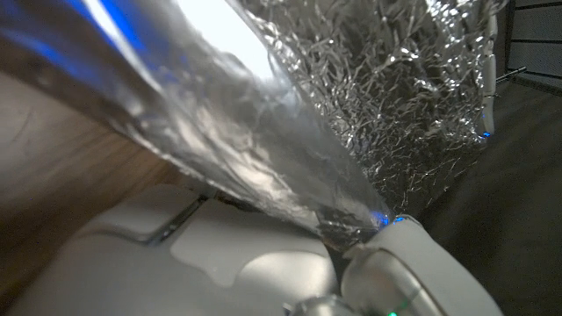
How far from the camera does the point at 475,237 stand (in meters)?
0.447

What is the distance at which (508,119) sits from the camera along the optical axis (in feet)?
2.164

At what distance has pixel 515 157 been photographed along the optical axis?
549 mm

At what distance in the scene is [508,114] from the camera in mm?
677

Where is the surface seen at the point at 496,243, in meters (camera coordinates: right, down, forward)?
(0.457, 0.157, 0.421)

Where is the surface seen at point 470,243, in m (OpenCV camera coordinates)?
(0.422, 0.165, 0.443)

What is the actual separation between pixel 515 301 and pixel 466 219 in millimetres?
171

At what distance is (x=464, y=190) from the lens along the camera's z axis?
540 mm

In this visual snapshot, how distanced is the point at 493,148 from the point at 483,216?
0.857 feet

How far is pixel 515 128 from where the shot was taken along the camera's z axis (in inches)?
24.46

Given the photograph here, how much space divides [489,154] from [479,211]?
0.736 ft

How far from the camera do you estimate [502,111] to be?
70.0cm

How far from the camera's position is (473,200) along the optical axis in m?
0.510

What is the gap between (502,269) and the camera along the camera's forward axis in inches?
15.19

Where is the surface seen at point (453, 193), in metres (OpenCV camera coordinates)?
(0.475, 0.074, 0.548)
